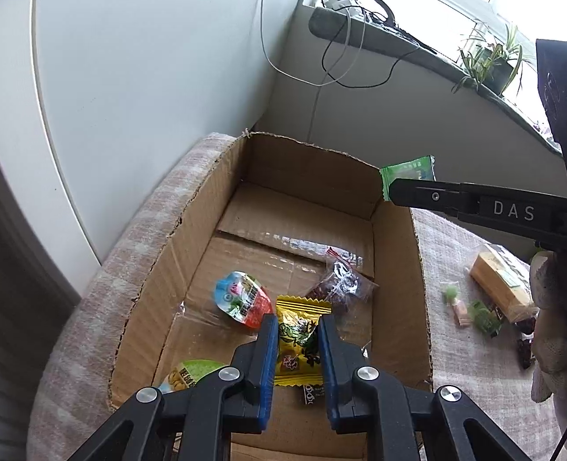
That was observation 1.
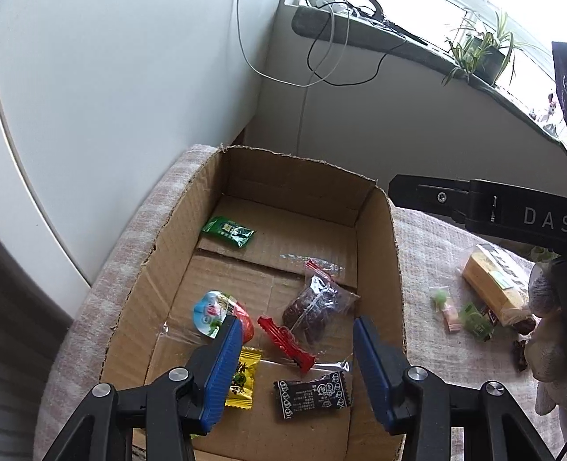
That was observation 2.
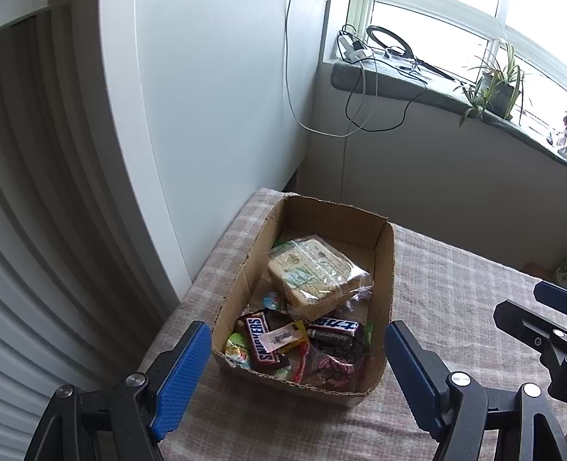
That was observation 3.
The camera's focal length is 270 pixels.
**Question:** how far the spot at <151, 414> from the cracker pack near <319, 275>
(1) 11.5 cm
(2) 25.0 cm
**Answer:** (2)

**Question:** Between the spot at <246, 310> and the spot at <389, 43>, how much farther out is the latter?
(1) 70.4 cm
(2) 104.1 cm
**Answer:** (1)

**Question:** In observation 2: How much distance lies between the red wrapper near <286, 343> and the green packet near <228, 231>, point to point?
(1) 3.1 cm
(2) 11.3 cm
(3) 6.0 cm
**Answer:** (2)

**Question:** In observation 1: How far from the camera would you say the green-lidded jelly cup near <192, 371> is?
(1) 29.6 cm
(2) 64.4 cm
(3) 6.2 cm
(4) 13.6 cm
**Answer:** (4)

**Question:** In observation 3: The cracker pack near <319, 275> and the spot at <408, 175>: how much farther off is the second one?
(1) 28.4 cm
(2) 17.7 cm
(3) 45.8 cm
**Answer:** (3)

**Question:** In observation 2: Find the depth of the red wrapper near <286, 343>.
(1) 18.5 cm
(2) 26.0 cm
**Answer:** (1)

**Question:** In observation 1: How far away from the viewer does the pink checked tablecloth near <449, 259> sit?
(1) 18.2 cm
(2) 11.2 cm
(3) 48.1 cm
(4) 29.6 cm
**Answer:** (4)

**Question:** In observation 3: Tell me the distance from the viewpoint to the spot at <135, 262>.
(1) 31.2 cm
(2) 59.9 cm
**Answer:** (1)

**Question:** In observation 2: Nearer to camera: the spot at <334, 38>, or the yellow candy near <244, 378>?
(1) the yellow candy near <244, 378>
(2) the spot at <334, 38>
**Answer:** (1)

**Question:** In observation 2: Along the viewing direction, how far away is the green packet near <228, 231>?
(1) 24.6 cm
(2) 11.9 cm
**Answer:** (1)

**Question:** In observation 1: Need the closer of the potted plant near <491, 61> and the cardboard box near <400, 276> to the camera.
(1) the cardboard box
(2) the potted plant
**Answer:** (1)

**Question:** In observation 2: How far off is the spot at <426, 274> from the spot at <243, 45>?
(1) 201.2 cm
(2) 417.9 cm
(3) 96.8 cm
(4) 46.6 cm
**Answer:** (4)

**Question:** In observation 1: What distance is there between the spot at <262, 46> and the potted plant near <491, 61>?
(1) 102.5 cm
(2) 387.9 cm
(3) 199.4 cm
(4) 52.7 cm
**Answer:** (4)

